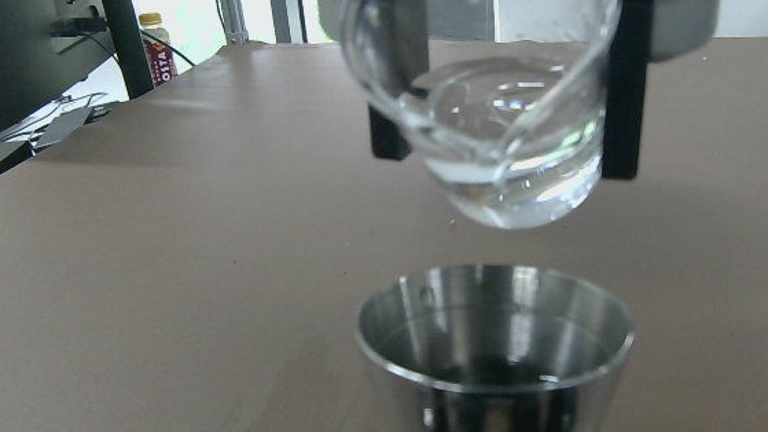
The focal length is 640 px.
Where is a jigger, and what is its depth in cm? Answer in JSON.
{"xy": [496, 361], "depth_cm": 13.2}
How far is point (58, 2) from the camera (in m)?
0.894
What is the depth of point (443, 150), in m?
0.136
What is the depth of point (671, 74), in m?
0.930
